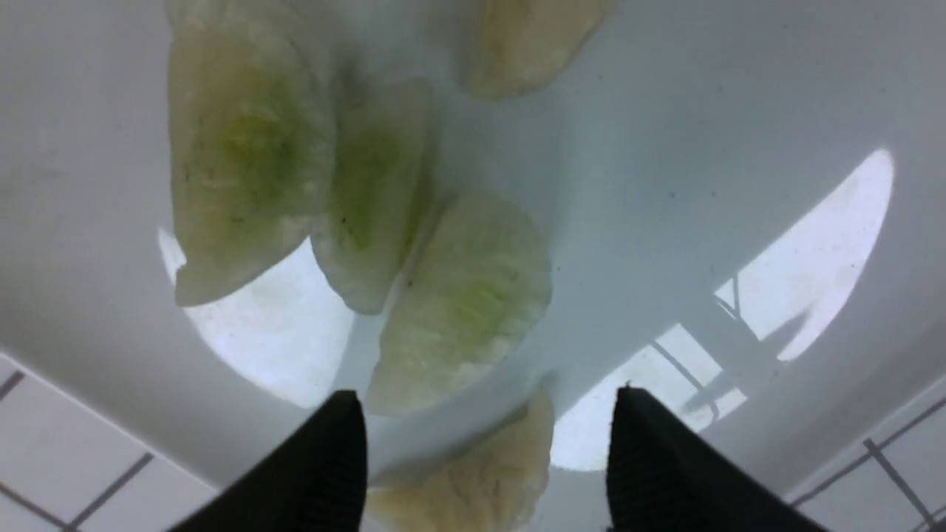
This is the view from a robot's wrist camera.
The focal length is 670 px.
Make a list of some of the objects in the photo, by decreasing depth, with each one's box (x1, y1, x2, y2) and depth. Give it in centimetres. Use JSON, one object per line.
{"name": "pale green dumpling", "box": [367, 389, 555, 532], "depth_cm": 18.0}
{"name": "pale green dumpling", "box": [367, 195, 552, 415], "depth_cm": 15.8}
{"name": "pale green dumpling", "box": [311, 79, 432, 314], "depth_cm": 14.7}
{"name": "pale green dumpling", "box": [168, 0, 335, 306], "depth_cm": 13.3}

